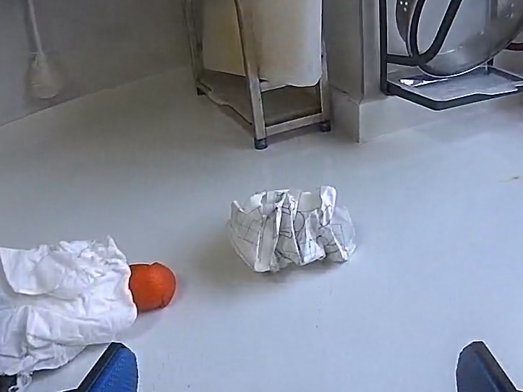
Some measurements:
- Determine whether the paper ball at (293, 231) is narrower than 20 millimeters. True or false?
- False.
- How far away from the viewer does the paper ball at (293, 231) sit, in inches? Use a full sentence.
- The paper ball at (293, 231) is at a depth of 10.0 inches.
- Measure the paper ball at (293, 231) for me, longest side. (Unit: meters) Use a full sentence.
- The span of the paper ball at (293, 231) along its longest direction is 0.076 meters.
